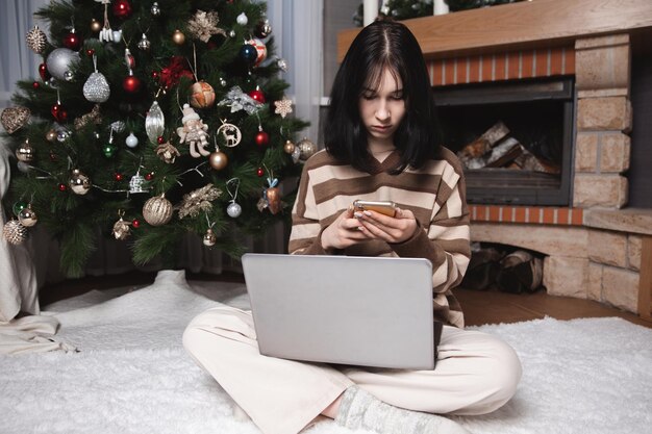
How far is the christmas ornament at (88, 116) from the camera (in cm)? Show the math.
Edge pixels: (73, 122), (100, 114)
Actual span: about 8.0 cm
Span in the image = sqrt((100 - 73)^2 + (122 - 114)^2) = 28 px
Focal length: about 580 px
Distance = focal length * actual span / span in the image = 580 * 8.0 / 28 = 165.7 cm
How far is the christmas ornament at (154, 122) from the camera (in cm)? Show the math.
Edge pixels: (154, 100), (154, 143)
Actual span: about 11.5 cm
Span in the image = 143 - 100 = 43 px
Distance = focal length * actual span / span in the image = 580 * 11.5 / 43 = 155.1 cm
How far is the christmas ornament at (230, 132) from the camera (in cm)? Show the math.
Edge pixels: (229, 122), (229, 147)
Actual span: about 7.1 cm
Span in the image = 147 - 122 = 25 px
Distance = focal length * actual span / span in the image = 580 * 7.1 / 25 = 164.7 cm
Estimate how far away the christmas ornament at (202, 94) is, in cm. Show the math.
Edge pixels: (202, 80), (202, 108)
Actual span: about 7.7 cm
Span in the image = 108 - 80 = 28 px
Distance = focal length * actual span / span in the image = 580 * 7.7 / 28 = 159.5 cm
